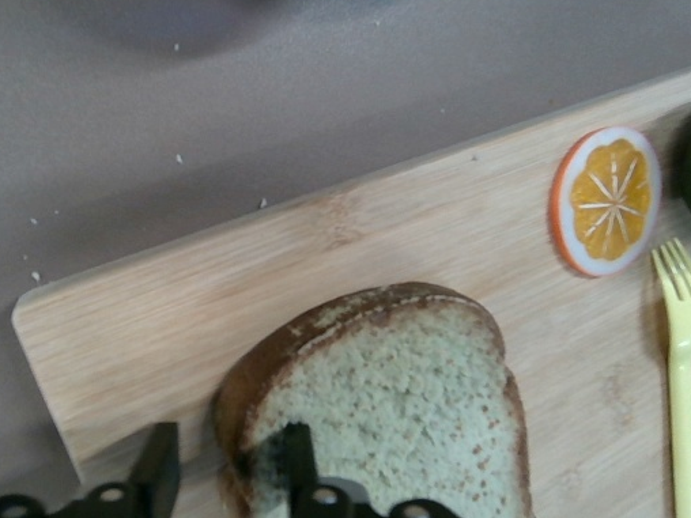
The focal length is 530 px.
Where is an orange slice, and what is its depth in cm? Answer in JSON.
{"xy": [605, 200], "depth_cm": 20.5}
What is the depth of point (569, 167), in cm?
19.7
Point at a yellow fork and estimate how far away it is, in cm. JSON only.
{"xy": [678, 272], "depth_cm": 22.3}
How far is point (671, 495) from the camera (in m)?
0.26
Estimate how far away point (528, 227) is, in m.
0.20
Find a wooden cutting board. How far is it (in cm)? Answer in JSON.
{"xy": [131, 340], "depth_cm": 15.5}
